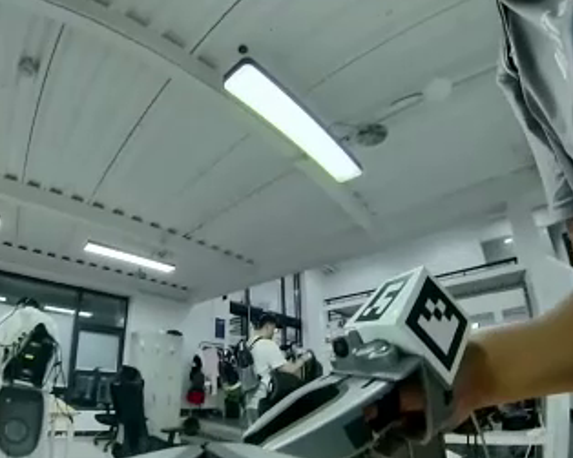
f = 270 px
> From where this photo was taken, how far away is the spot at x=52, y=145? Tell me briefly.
In camera coordinates, the spot at x=52, y=145 has a depth of 1.73 metres.
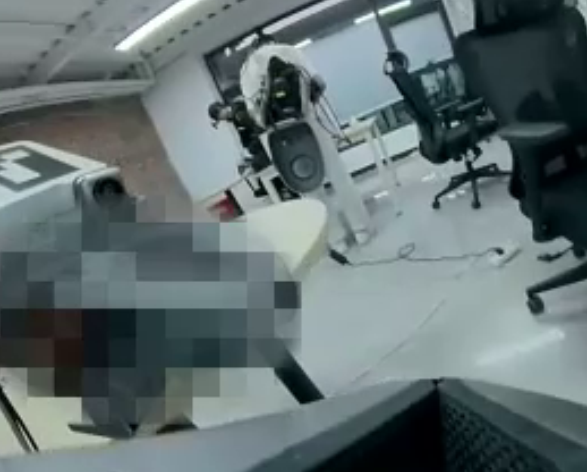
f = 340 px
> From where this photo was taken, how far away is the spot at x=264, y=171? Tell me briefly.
In camera coordinates, the spot at x=264, y=171 has a depth of 2.73 metres.
